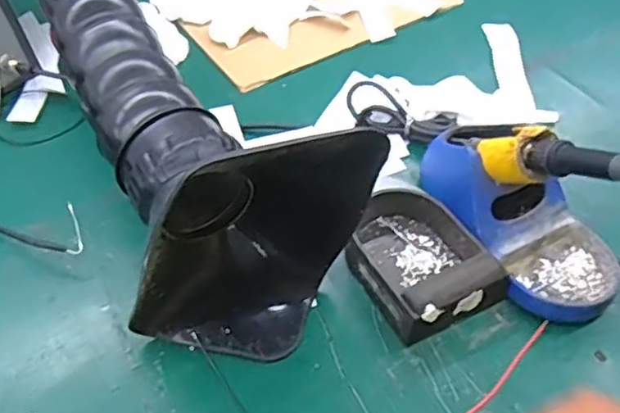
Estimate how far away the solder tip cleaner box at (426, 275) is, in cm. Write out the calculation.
Opposite edges: (374, 192), (464, 317)
Physical span ≈ 10.6 cm
Span in pixels = √((464 − 374)² + (317 − 192)²) = 154 px
Focal length ≈ 620 px
Depth = focal length × physical span ÷ span in pixels = 620 × 10.6 ÷ 154 = 42.7 cm
